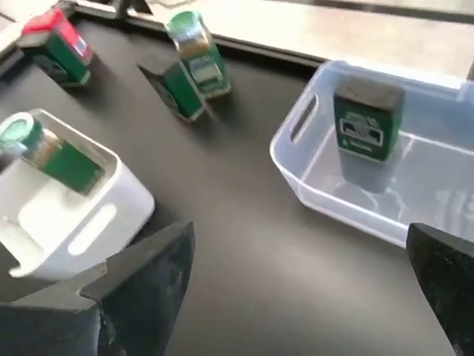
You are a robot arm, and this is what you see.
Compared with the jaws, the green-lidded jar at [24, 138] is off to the left.
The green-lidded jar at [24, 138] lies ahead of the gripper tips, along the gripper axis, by 8.6 inches.
